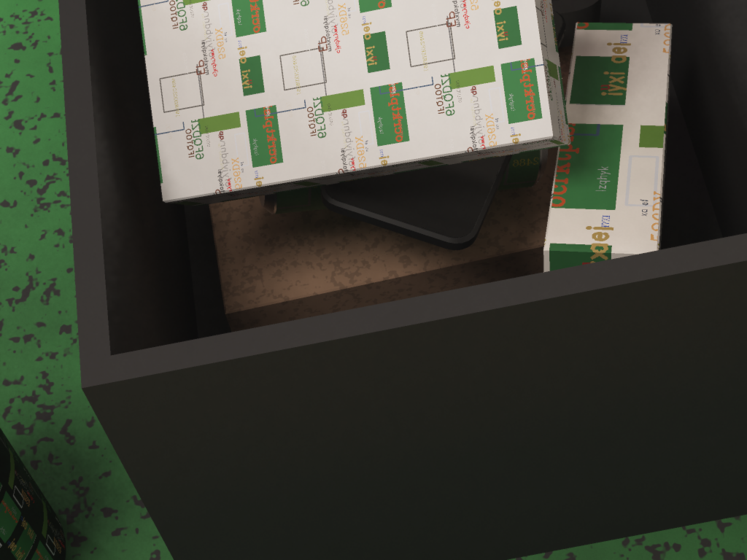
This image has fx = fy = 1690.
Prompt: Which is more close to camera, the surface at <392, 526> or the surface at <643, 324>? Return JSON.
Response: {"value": "surface at <643, 324>"}

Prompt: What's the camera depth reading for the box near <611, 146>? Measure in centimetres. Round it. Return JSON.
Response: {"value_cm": 74}

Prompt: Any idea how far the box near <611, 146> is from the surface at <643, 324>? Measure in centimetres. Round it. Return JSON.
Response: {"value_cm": 13}

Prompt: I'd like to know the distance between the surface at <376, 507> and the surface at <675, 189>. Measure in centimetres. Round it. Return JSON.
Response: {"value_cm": 27}

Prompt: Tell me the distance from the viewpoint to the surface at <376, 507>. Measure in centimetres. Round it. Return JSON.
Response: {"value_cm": 73}

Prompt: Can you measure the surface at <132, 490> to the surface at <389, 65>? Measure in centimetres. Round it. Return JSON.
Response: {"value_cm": 27}

